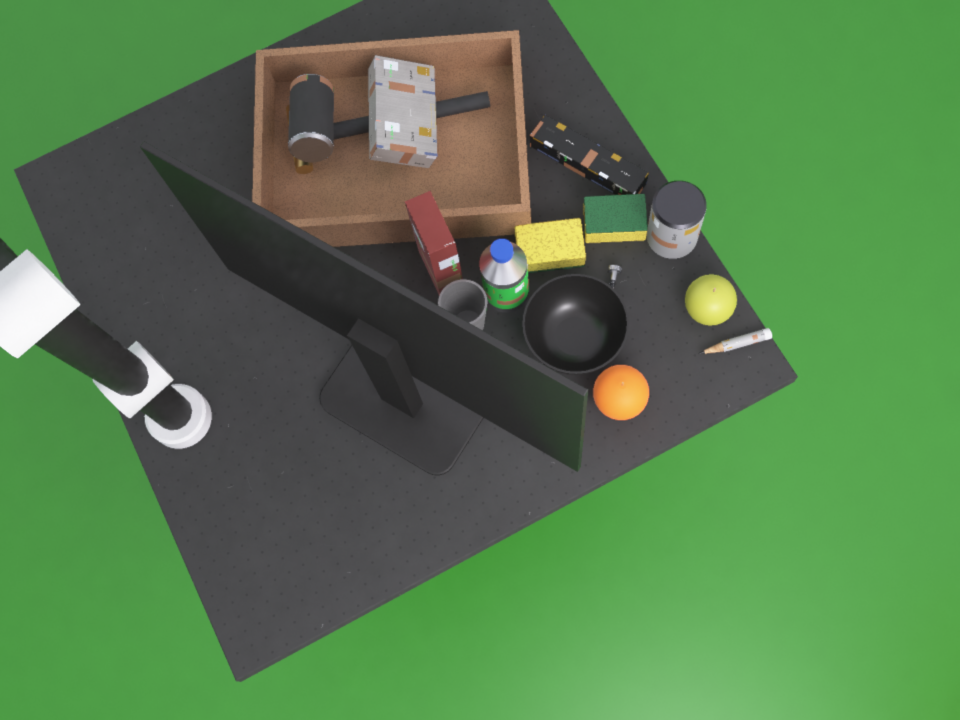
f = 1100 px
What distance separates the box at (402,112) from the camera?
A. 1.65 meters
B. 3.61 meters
A
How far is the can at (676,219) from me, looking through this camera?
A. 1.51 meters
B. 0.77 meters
A
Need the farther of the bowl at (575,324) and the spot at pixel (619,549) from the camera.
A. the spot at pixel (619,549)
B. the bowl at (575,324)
A
